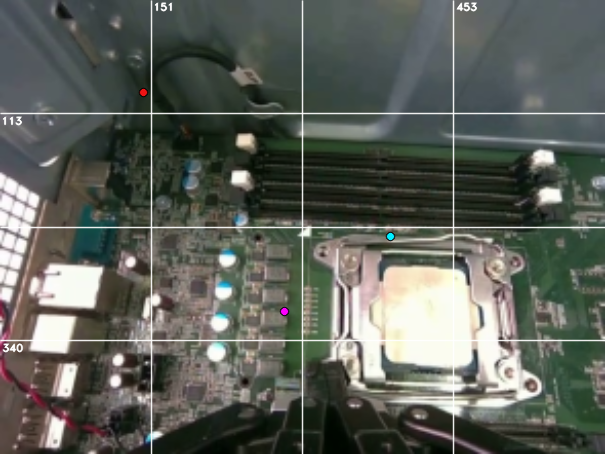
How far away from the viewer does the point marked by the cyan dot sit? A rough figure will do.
18 centimeters

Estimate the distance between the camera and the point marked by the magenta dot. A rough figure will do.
17 centimeters

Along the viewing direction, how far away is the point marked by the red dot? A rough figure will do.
17 centimeters

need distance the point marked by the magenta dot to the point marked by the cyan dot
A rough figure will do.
6 centimeters

